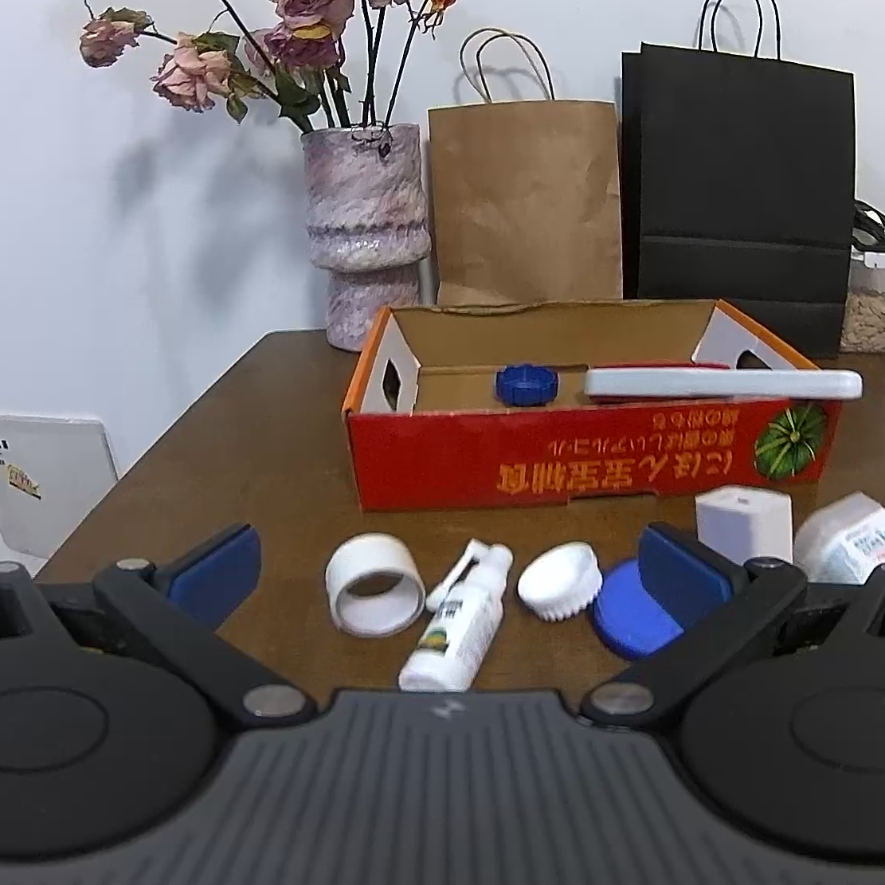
At which pixel can you see a blue cap, and how far away, in centimeters?
<526, 384>, 49.6 centimeters

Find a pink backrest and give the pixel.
Not in view.

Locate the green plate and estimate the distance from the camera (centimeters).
No green plate in this image.

Give the pixel coordinates of a black paper bag.
<742, 193>

Give the pixel coordinates of a blue lid.
<630, 607>

